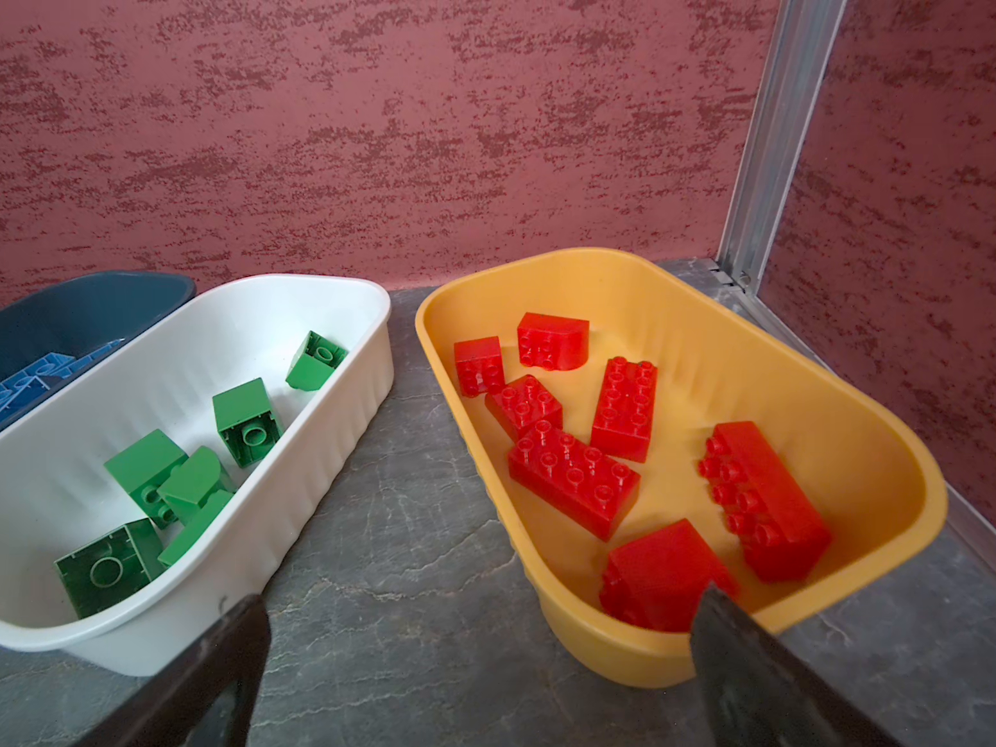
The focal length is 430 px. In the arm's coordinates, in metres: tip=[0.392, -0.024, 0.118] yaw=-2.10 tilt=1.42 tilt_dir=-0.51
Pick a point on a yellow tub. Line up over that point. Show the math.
Yellow tub: at (864, 469)
Where the gripper would land: below the image
Offset right in the image ≈ 0.162 m
Offset up in the image ≈ 0.078 m
Image right, in the arm's axes = (cos(yaw), sin(yaw)) = (cos(-2.10), sin(-2.10)) = (-0.505, -0.863)
Image up, in the arm's axes = (-sin(yaw), cos(yaw)) = (0.863, -0.505)
Move = offset right × image right + offset up × image up = 0.162 × (-0.505, -0.863) + 0.078 × (0.863, -0.505) = (-0.014, -0.179) m
New position = tip + move = (0.392, -0.024) + (-0.014, -0.179) = (0.378, -0.203) m
Distance to move = √((-0.014)² + (-0.179)²) = 0.180 m
Lined up before the move (within 0.02 m)? 0.180 ≥ 0.02, so no
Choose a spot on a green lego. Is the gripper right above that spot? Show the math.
Green lego: at (115, 565)
Where the gripper would land: below the image
Offset right in the image ≈ -0.183 m
Offset up in the image ≈ 0.074 m
Image right, in the arm's axes = (cos(yaw), sin(yaw)) = (cos(-2.10), sin(-2.10)) = (-0.505, -0.863)
Image up, in the arm's axes = (-sin(yaw), cos(yaw)) = (0.863, -0.505)
Move = offset right × image right + offset up × image up = -0.183 × (-0.505, -0.863) + 0.074 × (0.863, -0.505) = (0.156, 0.121) m
New position = tip + move = (0.392, -0.024) + (0.156, 0.121) = (0.548, 0.097) m
Distance to move = √(0.156² + 0.121²) = 0.197 m
Lined up (within 0.02 m)? 0.197 ≥ 0.02, so no
